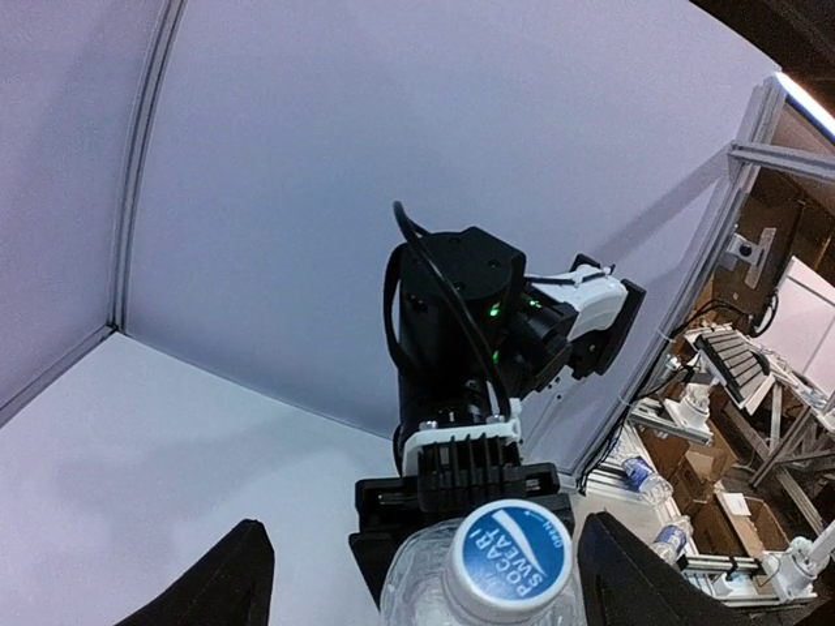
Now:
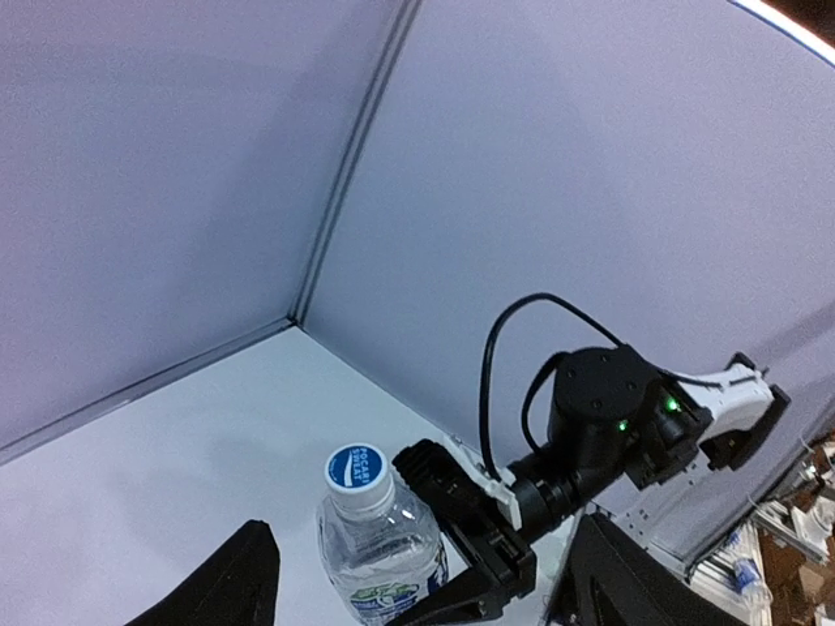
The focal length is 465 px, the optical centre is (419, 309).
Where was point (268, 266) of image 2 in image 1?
[73, 273]
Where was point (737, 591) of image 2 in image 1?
[634, 490]
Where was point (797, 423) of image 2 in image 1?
[654, 316]
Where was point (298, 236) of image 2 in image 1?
[98, 234]
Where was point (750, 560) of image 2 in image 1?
[638, 457]
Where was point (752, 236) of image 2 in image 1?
[569, 143]
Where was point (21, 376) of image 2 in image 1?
out of view
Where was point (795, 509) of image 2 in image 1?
[666, 400]
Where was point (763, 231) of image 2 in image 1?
[581, 136]
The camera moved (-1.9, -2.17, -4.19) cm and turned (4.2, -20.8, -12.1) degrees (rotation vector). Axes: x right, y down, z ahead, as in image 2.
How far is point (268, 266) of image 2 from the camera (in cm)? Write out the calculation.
Match in image 1: (73, 273)
Lens distortion: too large to triangulate
Estimated depth ≈ 84.6 cm
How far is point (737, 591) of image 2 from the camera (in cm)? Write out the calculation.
Match in image 1: (634, 490)
Lens distortion: too large to triangulate
Estimated depth ≈ 70.8 cm
